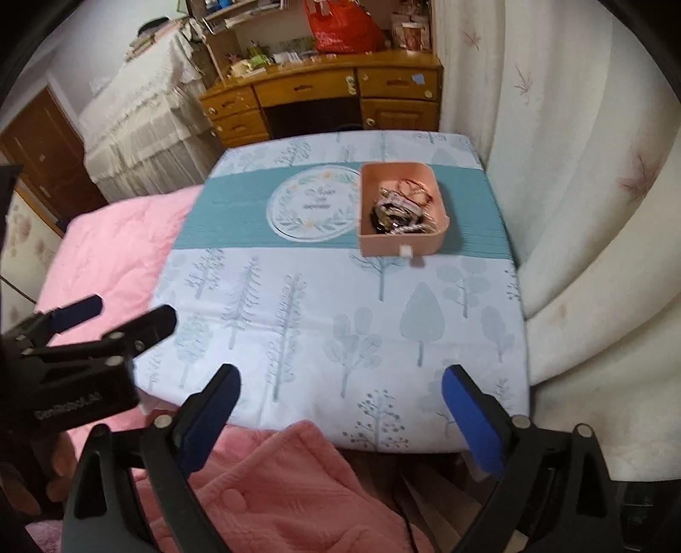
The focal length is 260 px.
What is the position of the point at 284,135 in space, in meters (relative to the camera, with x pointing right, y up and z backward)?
(-0.322, 0.894, -1.264)

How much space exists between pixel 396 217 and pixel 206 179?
4.721 feet

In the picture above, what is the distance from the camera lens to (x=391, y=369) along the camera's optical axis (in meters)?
0.31

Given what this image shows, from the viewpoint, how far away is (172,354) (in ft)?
1.22

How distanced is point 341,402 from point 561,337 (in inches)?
10.93

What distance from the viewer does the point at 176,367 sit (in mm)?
360

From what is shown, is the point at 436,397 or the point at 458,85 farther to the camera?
the point at 458,85

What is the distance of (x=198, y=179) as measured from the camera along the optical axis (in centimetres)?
137.4

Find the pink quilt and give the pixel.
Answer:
[111,247]

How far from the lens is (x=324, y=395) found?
312mm

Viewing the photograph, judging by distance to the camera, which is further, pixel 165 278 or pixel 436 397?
pixel 165 278

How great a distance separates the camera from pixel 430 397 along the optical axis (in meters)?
0.29

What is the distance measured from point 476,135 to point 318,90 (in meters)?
0.74

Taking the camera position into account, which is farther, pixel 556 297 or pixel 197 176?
pixel 197 176

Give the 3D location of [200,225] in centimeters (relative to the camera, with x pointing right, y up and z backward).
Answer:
(-30.8, 14.8, -49.7)

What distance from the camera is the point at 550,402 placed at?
253 millimetres

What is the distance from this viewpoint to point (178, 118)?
0.97 m

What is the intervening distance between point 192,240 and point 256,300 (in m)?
0.24
